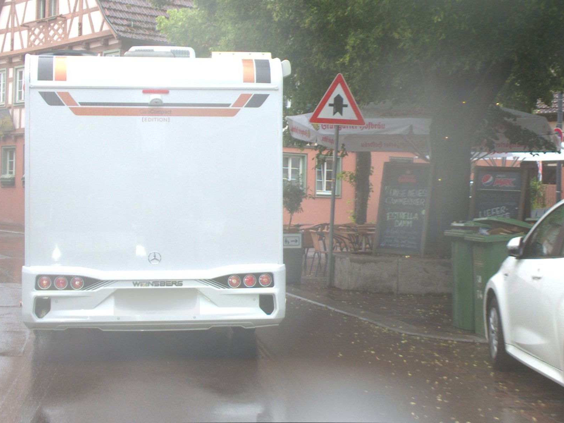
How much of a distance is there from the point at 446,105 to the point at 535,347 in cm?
909

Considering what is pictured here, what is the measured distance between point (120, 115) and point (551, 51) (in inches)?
264

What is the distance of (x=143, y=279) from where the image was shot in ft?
32.7

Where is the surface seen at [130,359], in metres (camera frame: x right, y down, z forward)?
(-1.29, 1.25, 10.32)

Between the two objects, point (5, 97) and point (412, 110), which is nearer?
point (412, 110)

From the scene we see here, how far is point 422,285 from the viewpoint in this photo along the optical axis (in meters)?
16.6

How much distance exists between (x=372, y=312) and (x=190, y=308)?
169 inches

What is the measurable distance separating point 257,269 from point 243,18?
1279 cm

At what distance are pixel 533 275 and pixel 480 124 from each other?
8534 millimetres

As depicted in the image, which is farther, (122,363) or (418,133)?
(418,133)

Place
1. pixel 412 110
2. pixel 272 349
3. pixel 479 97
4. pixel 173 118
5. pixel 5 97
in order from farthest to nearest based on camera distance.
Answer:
1. pixel 5 97
2. pixel 412 110
3. pixel 479 97
4. pixel 272 349
5. pixel 173 118

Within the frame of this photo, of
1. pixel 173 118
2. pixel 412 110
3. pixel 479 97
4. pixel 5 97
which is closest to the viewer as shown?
pixel 173 118

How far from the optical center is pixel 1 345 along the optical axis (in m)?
11.3

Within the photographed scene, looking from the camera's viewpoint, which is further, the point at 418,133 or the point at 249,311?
the point at 418,133

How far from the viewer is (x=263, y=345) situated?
1131 cm

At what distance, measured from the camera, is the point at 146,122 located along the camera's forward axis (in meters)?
10.00

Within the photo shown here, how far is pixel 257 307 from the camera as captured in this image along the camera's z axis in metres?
10.1

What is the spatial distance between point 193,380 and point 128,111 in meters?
2.27

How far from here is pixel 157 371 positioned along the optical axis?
991 centimetres

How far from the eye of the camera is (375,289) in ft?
54.2

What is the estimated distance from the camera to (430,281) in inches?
633

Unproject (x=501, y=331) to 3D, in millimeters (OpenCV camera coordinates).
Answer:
(1778, 967, 9825)

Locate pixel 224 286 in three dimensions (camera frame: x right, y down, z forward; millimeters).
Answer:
(-477, 617, 10002)
